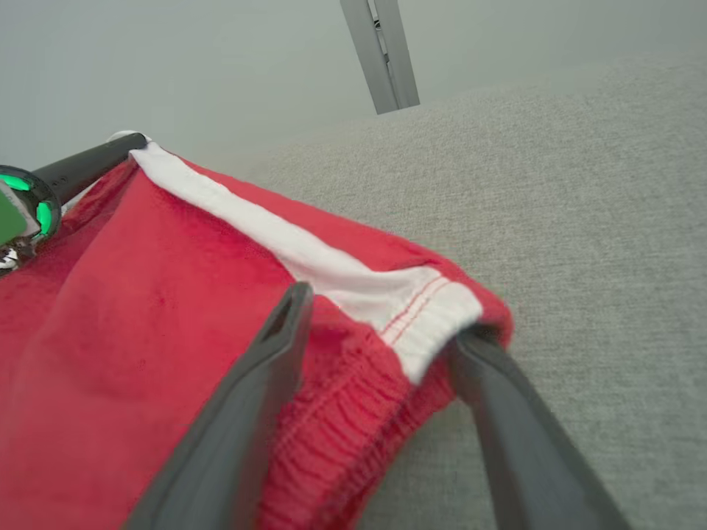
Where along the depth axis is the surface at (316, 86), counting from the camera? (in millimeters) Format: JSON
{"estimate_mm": 604}
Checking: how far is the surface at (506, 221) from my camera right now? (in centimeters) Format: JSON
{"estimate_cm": 15.7}
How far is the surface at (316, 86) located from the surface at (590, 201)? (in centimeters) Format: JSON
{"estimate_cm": 55.5}
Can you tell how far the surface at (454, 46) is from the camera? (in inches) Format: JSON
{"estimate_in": 20.5}
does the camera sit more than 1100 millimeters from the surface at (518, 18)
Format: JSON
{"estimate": false}
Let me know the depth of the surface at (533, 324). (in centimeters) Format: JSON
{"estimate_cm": 12.0}
